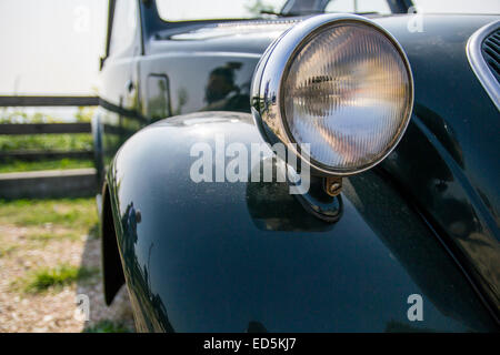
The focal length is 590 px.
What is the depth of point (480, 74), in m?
0.863
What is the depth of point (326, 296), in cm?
69.3
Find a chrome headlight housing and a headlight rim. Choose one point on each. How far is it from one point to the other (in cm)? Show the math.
Chrome headlight housing: at (335, 93), depth ≈ 71.3 cm
Headlight rim: at (281, 72), depth ≈ 69.1 cm
Offset across the image ≈ 6.9 cm
Depth offset = 71.3 - 69.1 = 2.2 cm
Straight-line distance = sqrt(offset across the image^2 + depth offset^2) = sqrt(6.9^2 + 2.2^2) = 7.2 cm
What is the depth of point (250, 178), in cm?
81.9
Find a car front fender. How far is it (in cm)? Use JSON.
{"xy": [273, 245], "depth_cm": 72.1}
